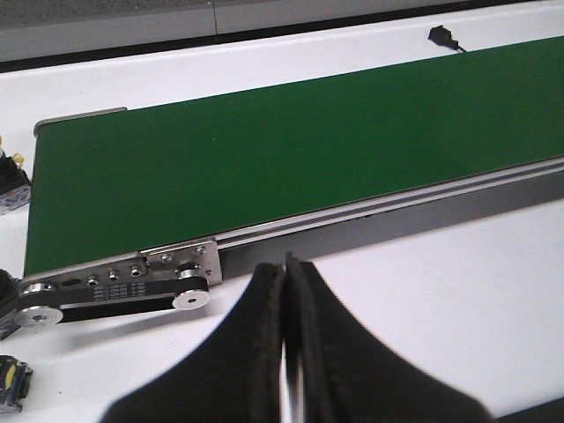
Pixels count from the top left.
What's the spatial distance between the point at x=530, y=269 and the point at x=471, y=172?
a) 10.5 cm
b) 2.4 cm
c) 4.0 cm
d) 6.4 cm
a

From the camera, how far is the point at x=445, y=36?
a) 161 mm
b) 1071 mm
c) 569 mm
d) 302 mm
c

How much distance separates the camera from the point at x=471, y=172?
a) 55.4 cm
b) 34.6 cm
b

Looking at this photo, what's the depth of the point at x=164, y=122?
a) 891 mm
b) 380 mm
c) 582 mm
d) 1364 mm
b

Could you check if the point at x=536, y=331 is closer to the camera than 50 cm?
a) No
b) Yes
b

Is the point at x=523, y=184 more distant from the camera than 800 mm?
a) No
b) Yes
a

